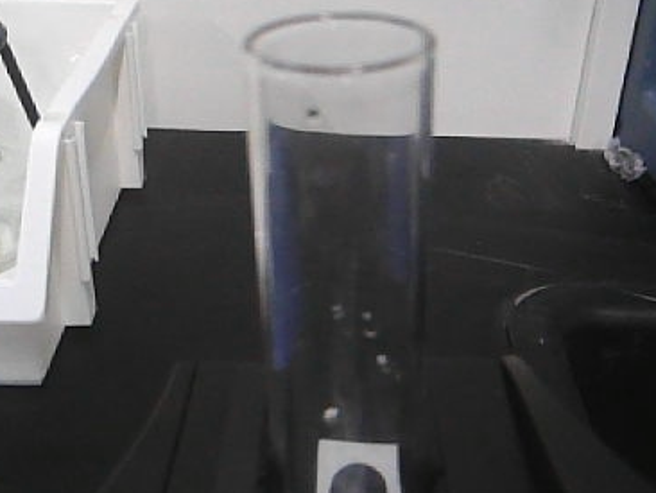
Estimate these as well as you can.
Input: How far does the camera sit from pixel (x=470, y=293)? Round it.
Output: Roughly 18 inches.
Input: Range to pixel (x=542, y=207)? Round it.
Output: Roughly 21 inches.
Input: I want to know how far pixel (x=603, y=33) is from the camera. Round it.
Output: Roughly 23 inches.
Input: How far does the camera sit from pixel (x=42, y=210)? Round it.
Output: Roughly 14 inches.
